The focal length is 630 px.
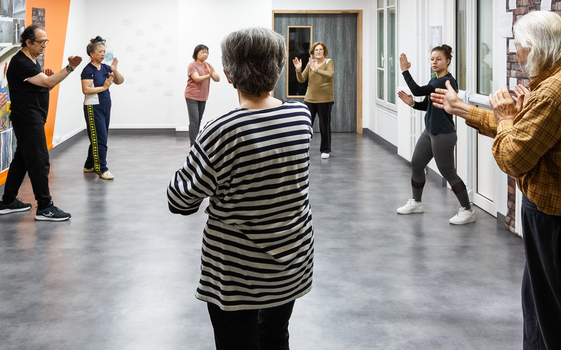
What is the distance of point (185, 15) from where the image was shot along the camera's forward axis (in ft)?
34.1

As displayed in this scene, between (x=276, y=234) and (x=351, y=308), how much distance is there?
1676 millimetres

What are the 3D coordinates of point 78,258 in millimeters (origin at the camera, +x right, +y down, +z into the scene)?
(-1333, 554, 4172)

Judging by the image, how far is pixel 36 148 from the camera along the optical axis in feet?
16.4

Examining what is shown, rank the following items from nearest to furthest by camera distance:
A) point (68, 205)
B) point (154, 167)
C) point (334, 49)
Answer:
point (68, 205), point (154, 167), point (334, 49)

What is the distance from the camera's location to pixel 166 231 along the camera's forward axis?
4867 mm

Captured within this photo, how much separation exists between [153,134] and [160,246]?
22.2 feet

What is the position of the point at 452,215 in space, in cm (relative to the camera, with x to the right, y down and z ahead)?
(145, 34, 530)

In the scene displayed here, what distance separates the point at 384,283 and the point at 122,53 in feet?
27.0

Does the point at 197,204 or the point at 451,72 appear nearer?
the point at 197,204

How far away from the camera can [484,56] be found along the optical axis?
18.5ft

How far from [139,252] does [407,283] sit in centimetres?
183

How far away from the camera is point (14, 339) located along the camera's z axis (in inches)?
116

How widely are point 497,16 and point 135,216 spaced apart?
3.37 m

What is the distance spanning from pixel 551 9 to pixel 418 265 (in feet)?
6.02

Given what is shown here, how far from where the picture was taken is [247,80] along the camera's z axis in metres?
1.75

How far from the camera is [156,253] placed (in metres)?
4.30

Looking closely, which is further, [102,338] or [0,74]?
[0,74]

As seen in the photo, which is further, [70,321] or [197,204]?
[70,321]

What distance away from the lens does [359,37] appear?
1082cm

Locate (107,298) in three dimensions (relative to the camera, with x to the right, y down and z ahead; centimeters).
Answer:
(-95, 68, 346)

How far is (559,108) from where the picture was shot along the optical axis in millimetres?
1940

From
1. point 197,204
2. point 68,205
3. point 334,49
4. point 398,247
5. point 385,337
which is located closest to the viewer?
point 197,204
